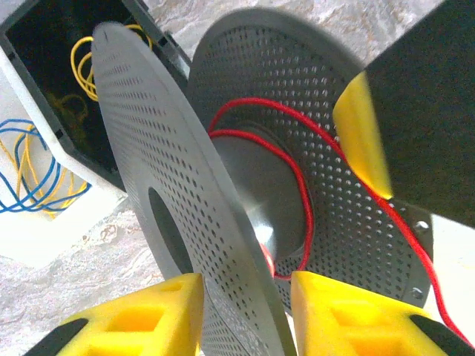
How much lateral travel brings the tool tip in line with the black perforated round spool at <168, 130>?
22 millimeters to the left
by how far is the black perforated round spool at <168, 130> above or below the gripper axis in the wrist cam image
48 millimeters up
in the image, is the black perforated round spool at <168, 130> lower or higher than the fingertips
higher
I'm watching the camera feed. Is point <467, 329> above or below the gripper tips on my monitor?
below
